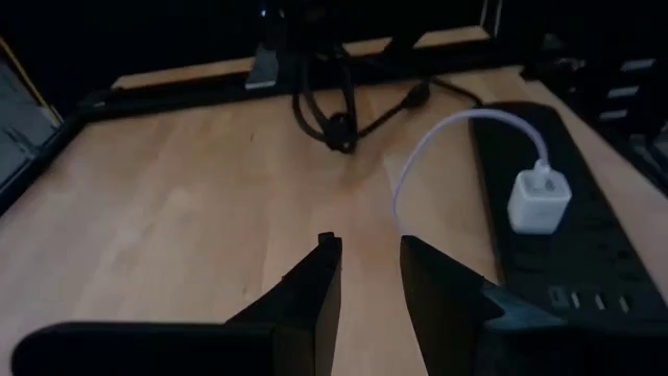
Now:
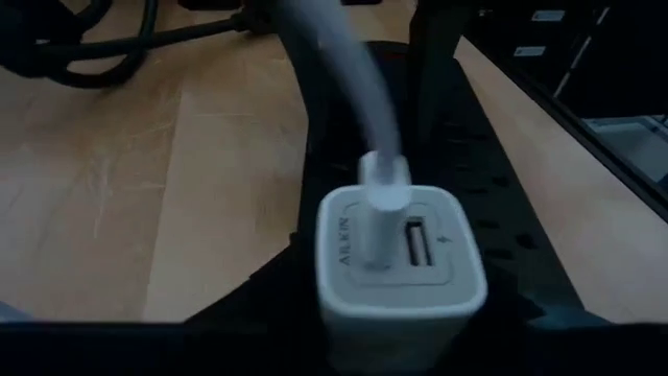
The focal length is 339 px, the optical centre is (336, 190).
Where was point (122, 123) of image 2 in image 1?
[366, 180]
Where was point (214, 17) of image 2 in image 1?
[386, 104]
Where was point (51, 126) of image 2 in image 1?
[334, 183]
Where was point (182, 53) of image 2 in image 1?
[378, 133]
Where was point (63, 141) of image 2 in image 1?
[343, 191]
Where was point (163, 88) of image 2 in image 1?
[378, 158]
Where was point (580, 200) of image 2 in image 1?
[644, 223]
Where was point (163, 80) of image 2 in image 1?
[375, 153]
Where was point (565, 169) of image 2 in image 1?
[635, 204]
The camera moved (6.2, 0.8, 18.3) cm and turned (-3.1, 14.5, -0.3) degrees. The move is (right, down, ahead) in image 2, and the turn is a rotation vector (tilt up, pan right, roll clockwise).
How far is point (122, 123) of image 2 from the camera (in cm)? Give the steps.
Match in image 1: (366, 180)
Lens distortion: small
Without the rotation = (366, 180) rotated by (3.1, -14.5, 0.3) degrees = (280, 161)
Parallax in x = 280 - 122 = 158 px
Pixels from centre = 280 - 336 = -56 px
Depth = (focal length · move right - pixels from centre · move ahead) / parallax = (339 · 6.2 - (-56) · 18.3) / 158 = (2101.8 - (-1024.8)) / 158 = 3126.6 / 158 = 19.8 cm
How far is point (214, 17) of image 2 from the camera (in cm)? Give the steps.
Match in image 1: (386, 104)
Lens distortion: small
Without the rotation = (386, 104) rotated by (3.1, -14.5, 0.3) degrees = (300, 85)
Parallax in x = 300 - 214 = 86 px
Pixels from centre = 300 - 336 = -36 px
Depth = (focal length · move right - pixels from centre · move ahead) / parallax = (339 · 6.2 - (-36) · 18.3) / 86 = (2101.8 - (-658.8)) / 86 = 2760.6 / 86 = 32.1 cm
